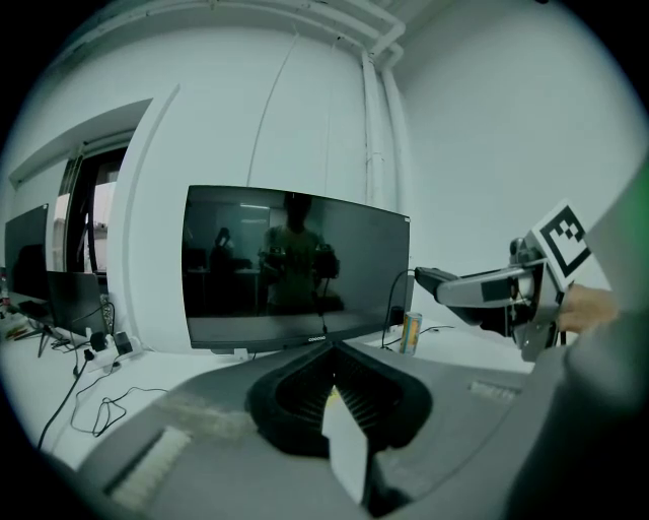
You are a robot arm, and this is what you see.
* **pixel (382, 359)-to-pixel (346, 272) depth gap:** 30.9 centimeters
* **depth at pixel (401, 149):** 67.6 centimeters
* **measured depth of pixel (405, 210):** 68.6 centimeters
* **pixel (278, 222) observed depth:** 31.6 centimeters
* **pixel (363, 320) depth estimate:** 41.5 centimeters
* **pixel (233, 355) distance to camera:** 37.1 centimeters
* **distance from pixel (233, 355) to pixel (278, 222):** 40.7 centimeters
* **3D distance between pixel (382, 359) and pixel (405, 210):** 76.9 centimeters
